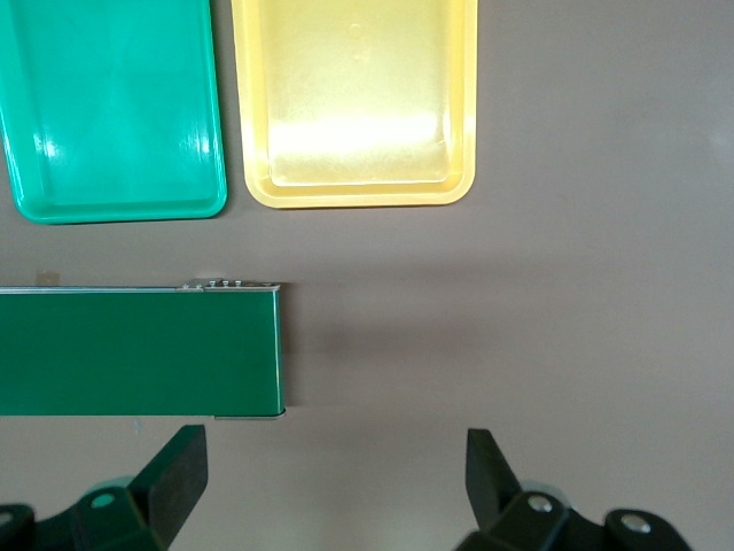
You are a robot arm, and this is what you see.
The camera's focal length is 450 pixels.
<question>What's the range from the camera to the spot at [91, 158] (inches)? A rough figure will do.</question>
<answer>The camera is 21 inches from the spot at [91, 158].</answer>
<question>Compute the depth of the spot at [466, 253] in camera coordinates. Answer in inches. A rough figure will do.</question>
<answer>Somewhere near 22 inches.</answer>
<question>Does the spot at [678, 286] sit beyond the 17 inches mark from the camera? True or false?</question>
<answer>true</answer>
<question>Tell me how far into the scene the spot at [220, 110] sits, measured from the camera. Answer in inches. A rough figure will do.</question>
<answer>Close to 20 inches.</answer>
<question>Estimate depth: the spot at [701, 209]. Answer in inches. A rough figure will do.</question>
<answer>21 inches from the camera.</answer>
<question>Along the viewing direction, how far away is the spot at [712, 64] (inches)? A rough figure will do.</question>
<answer>It's 20 inches away.</answer>
<question>What's the camera's distance to the spot at [523, 250] (inches)? A rough figure will do.</question>
<answer>It's roughly 22 inches from the lens.</answer>
<question>Based on this photo, what's the distance between the spot at [712, 64] and the spot at [701, 209] (inches)? A rough figure will do.</question>
<answer>It comes to 6 inches.</answer>
